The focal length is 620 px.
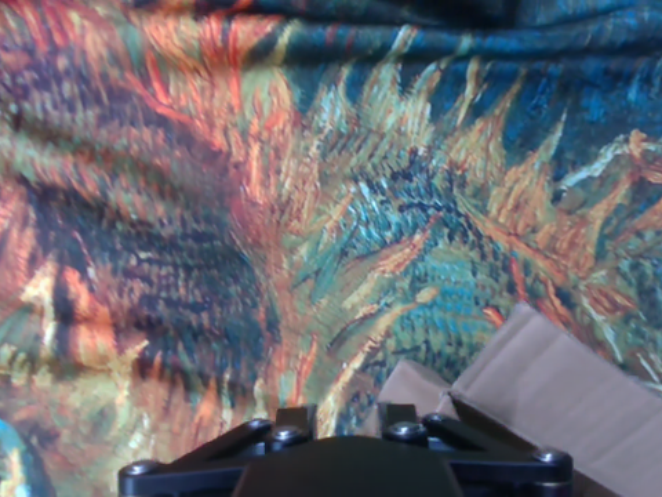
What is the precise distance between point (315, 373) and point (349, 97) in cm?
18.8

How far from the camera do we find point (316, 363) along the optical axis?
16.29 inches

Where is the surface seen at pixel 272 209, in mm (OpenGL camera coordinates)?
(-39, 26, -413)

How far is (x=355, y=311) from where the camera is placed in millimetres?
419

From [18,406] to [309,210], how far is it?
22.4cm

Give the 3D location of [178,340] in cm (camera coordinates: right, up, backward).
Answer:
(-9.8, -5.9, -40.6)

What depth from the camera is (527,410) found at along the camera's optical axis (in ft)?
0.859

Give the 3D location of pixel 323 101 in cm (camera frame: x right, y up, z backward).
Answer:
(-0.5, 10.0, -42.4)

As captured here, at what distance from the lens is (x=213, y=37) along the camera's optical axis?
0.399 meters

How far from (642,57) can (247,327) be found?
0.328m

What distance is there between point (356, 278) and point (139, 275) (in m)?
0.142

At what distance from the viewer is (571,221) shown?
42.7cm

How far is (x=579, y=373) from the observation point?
250mm

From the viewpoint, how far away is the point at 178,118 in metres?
0.419

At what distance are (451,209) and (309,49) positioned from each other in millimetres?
142

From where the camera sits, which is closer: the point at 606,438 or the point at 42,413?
the point at 606,438

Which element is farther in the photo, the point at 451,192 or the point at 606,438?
the point at 451,192

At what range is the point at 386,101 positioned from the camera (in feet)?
1.395

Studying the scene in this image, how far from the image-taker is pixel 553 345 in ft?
0.818

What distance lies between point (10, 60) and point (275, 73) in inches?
6.68

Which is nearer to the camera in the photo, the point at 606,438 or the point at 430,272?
the point at 606,438
